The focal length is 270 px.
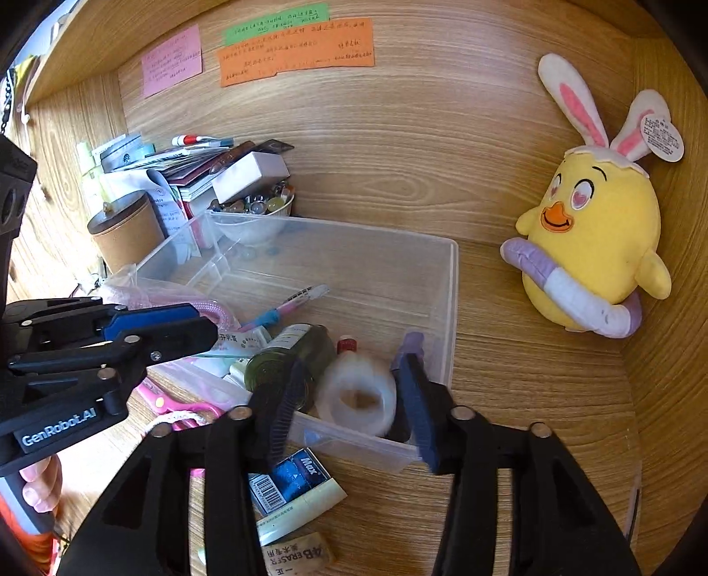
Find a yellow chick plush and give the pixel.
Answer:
(593,247)

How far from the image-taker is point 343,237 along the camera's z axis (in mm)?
229

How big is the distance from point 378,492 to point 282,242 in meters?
0.231

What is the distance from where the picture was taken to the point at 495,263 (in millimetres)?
295

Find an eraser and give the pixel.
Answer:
[296,556]

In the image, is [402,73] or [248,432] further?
[402,73]

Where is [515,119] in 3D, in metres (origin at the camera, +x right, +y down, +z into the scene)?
(0.181, -0.189, 0.210)

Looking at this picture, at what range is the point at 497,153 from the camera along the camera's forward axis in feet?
0.805

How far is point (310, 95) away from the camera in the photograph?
0.850 feet

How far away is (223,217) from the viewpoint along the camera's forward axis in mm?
256

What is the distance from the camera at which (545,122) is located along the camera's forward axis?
0.196m

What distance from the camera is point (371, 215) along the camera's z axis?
1.138 ft

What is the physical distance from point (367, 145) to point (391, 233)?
150mm

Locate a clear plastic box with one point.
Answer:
[451, 283]

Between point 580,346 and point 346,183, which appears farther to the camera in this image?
point 346,183

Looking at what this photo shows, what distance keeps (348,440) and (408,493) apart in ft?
0.263

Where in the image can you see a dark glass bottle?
(288, 359)

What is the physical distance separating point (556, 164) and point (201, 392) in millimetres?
419

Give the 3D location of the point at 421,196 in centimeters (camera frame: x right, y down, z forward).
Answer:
(8.9, -12.0, 31.1)

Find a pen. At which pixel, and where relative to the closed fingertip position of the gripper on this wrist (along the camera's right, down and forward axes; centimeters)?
[288,305], offset (-5.5, -2.6, 11.0)

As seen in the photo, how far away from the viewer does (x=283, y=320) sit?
0.797ft

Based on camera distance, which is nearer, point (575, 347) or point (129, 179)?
point (575, 347)
